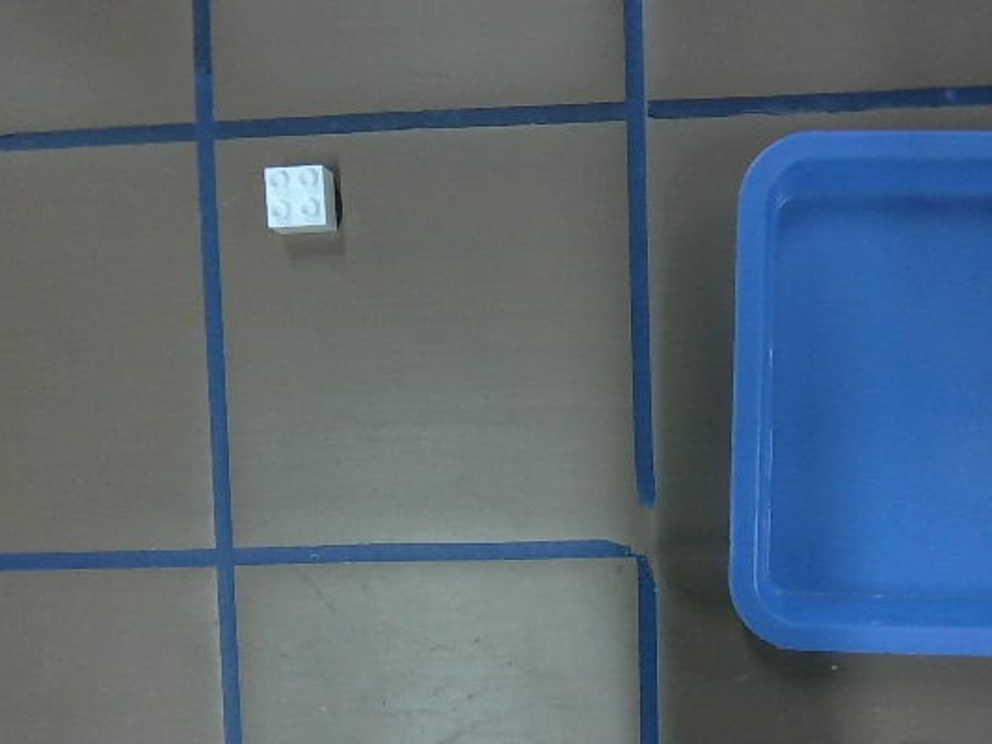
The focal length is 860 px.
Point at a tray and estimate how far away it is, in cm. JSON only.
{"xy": [955, 391], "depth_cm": 46.5}
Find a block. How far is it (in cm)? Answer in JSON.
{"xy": [300, 198], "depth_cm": 46.6}
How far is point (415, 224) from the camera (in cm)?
48.0
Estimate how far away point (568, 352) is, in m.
0.48
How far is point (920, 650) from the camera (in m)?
0.44
